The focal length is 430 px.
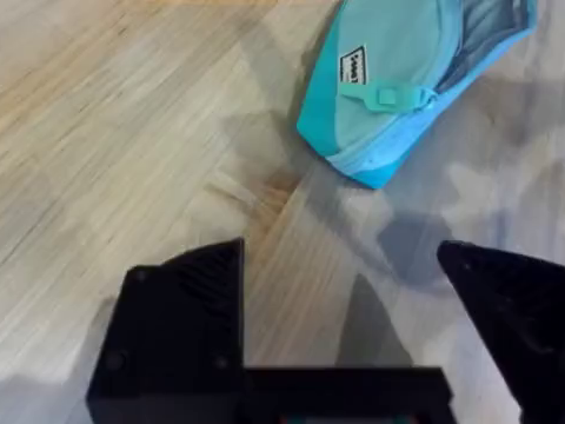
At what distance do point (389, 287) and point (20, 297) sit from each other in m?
0.20

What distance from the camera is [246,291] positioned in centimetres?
22.8

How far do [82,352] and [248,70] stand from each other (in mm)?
208

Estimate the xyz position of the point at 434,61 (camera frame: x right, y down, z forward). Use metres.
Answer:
(0.080, -0.079, 0.235)

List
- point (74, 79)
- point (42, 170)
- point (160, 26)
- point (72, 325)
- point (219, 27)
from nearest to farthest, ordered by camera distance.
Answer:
point (72, 325) → point (42, 170) → point (74, 79) → point (160, 26) → point (219, 27)

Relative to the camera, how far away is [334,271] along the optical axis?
26.1 cm

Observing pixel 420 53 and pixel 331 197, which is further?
pixel 331 197

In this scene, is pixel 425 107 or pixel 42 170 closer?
pixel 42 170

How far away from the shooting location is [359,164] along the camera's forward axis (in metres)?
0.27

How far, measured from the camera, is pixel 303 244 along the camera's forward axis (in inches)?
10.17

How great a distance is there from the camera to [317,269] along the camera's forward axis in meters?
0.26

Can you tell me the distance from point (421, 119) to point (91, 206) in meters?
0.18

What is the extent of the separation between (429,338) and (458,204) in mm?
115

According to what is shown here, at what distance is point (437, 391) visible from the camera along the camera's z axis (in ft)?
0.34

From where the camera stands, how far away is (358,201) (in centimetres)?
29.2

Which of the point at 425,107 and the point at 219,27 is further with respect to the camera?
the point at 219,27

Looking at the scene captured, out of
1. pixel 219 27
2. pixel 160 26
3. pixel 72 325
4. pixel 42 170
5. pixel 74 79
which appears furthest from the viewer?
pixel 219 27

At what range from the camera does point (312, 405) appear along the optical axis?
102mm

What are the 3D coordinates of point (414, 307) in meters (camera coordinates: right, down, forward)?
(0.083, 0.060, 0.277)

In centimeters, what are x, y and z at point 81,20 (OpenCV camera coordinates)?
(-12.1, -11.6, 25.1)

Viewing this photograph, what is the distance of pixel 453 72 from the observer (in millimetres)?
253

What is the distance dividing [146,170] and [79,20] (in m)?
0.11

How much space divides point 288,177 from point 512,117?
27.1cm
